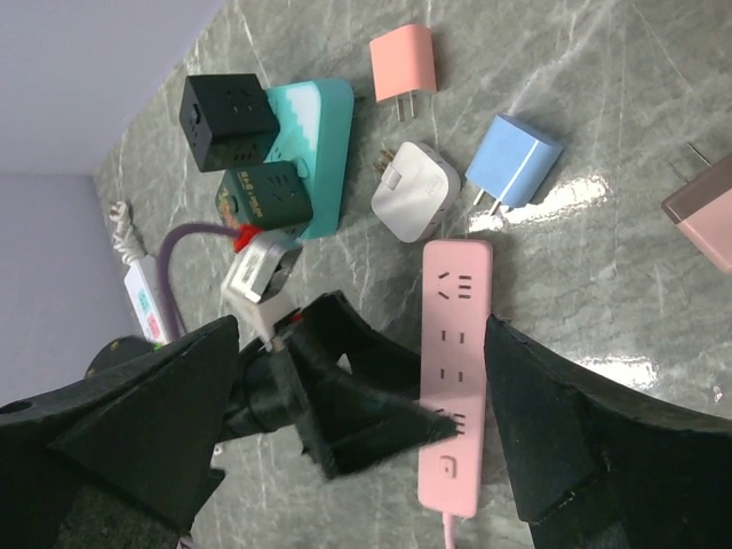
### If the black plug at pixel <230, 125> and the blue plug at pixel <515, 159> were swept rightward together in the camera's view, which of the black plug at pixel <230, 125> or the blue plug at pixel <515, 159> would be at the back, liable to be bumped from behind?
The black plug.

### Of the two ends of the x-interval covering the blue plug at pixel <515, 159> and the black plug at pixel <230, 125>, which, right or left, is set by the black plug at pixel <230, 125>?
Left.

